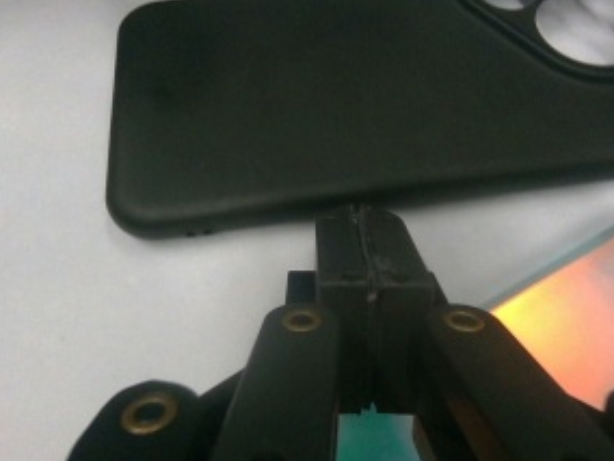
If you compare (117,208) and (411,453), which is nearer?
(411,453)

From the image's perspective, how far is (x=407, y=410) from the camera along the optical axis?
7.7 cm

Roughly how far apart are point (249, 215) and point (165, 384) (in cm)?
5.8

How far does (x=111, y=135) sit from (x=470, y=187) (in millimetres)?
93

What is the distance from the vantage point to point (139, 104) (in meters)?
0.126

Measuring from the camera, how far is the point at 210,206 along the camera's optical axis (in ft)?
0.370

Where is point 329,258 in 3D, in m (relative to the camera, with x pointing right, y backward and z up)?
(0.004, -0.080, -0.005)

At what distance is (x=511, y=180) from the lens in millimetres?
112

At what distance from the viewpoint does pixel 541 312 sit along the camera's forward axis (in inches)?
3.36

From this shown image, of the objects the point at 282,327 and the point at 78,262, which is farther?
the point at 78,262

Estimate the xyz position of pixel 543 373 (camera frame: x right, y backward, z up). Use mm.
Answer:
(29, -59, -18)

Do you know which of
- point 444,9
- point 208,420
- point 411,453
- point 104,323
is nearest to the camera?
point 208,420

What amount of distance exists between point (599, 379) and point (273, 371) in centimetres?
6.0

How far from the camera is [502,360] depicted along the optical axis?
0.061 m

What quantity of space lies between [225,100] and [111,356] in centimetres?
6.9

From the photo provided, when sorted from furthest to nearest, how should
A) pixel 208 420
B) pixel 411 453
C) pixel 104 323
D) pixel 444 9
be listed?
pixel 444 9
pixel 104 323
pixel 411 453
pixel 208 420

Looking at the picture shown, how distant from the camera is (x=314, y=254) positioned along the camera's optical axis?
4.52 inches

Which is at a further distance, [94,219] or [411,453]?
[94,219]

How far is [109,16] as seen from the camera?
155 mm

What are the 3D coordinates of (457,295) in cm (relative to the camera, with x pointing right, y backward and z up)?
(3.5, -10.8, -1.5)

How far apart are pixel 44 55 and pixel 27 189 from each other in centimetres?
5.1

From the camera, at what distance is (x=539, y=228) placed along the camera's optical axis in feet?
0.373
